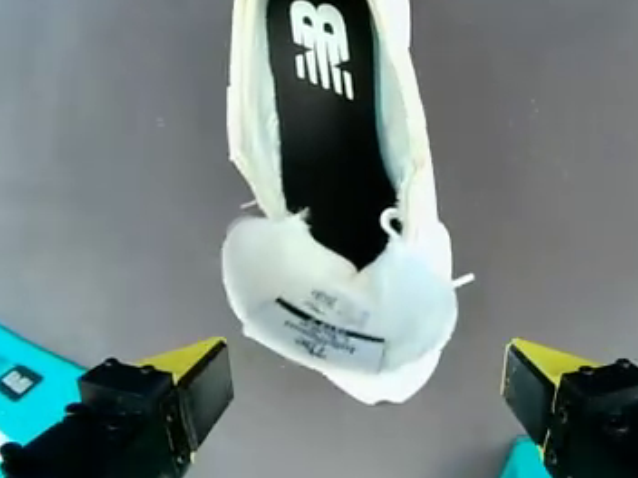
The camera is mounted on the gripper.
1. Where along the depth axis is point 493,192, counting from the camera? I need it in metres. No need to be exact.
0.23
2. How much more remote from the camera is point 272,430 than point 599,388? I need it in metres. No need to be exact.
0.27
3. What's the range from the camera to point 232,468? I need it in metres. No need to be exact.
0.36
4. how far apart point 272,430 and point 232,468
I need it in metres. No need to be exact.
0.10
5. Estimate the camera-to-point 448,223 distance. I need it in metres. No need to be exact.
0.24
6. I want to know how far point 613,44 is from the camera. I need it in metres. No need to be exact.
0.18
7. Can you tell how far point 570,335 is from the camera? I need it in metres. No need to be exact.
0.25
